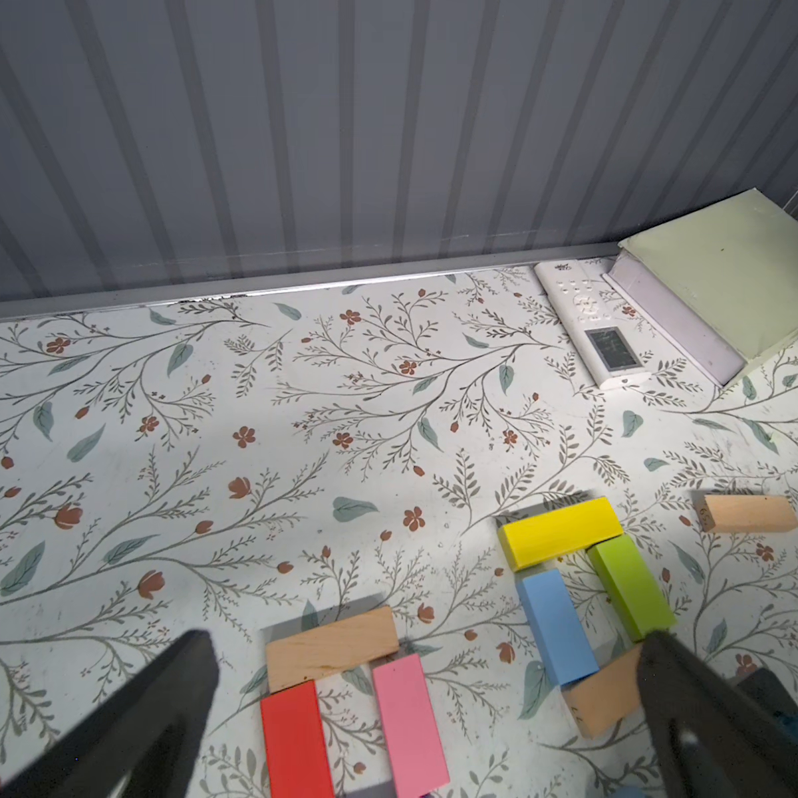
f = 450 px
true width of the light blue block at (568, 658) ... 3.2 centimetres
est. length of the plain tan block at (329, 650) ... 7.5 centimetres
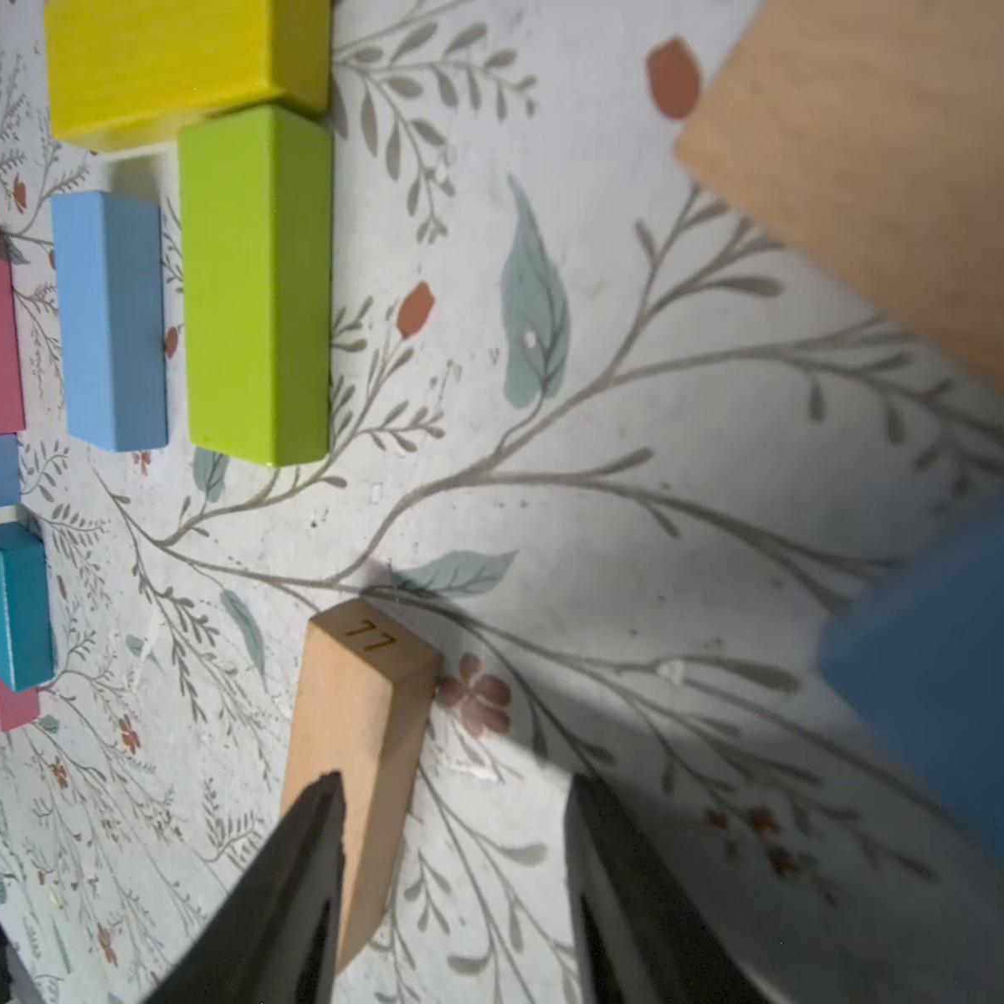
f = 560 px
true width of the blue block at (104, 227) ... 2.9 centimetres
